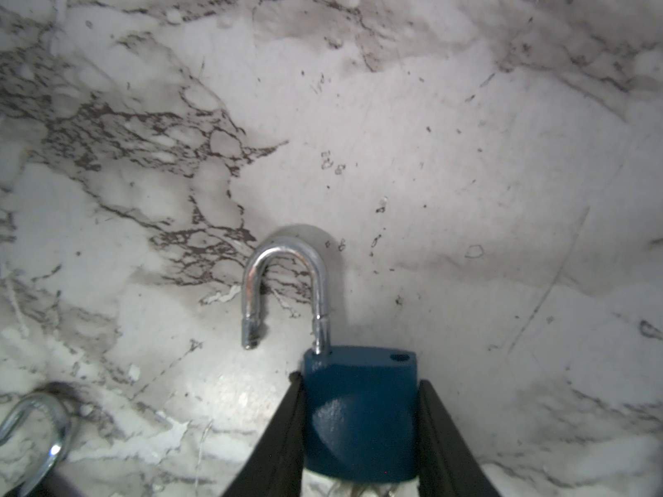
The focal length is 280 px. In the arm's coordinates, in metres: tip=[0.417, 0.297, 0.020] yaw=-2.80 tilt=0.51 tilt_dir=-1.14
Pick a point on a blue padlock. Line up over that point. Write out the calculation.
Blue padlock: pixel (359, 433)
Going straight down, the gripper lands at: (362, 396)
Offset right in the image ≈ 0.000 m
Offset up in the image ≈ -0.004 m
Image right, in the arm's axes = (cos(yaw), sin(yaw)) = (cos(-2.80), sin(-2.80)) = (-0.942, -0.335)
Image up, in the arm's axes = (-sin(yaw), cos(yaw)) = (0.335, -0.942)
Move = offset right * image right + offset up * image up = 0.000 * (-0.942, -0.335) + (-0.004) * (0.335, -0.942) = (-0.001, 0.004) m
New position = tip + move = (0.417, 0.297) + (-0.001, 0.004) = (0.416, 0.301) m
Length of the move = sqrt((-0.001)^2 + 0.004^2) = 0.004 m
Lined up to begin with (within 0.02 m)? 0.004 < 0.02, so yes
